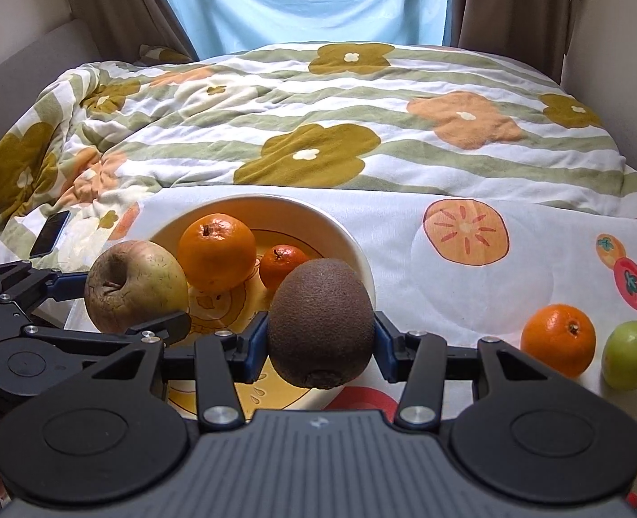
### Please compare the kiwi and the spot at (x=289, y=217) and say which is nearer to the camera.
kiwi

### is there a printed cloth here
Yes

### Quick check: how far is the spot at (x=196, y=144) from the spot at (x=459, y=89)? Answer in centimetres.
71

